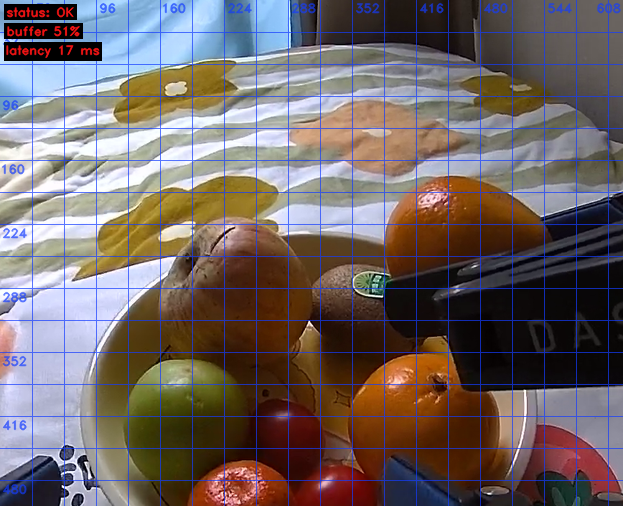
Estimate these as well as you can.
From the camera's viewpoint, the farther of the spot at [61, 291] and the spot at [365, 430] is the spot at [61, 291].
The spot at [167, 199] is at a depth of 74 cm.
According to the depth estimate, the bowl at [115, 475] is 18 cm from the camera.
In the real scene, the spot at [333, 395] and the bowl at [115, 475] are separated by 11 cm, point to point.
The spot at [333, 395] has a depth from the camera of 24 cm.
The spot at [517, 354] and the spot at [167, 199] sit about 70 cm from each other.
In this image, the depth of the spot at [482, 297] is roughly 10 cm.
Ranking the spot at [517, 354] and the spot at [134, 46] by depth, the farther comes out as the spot at [134, 46].
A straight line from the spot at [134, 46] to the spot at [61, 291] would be 128 cm long.
